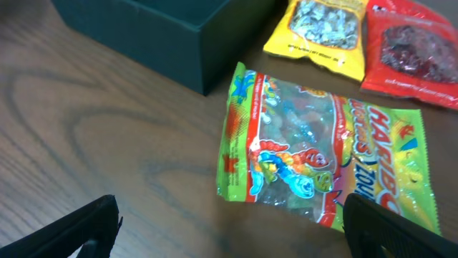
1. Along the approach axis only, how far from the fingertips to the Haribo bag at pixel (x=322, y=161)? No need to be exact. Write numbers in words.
eight centimetres
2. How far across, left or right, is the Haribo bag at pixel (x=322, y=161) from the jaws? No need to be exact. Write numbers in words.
seven centimetres to the right
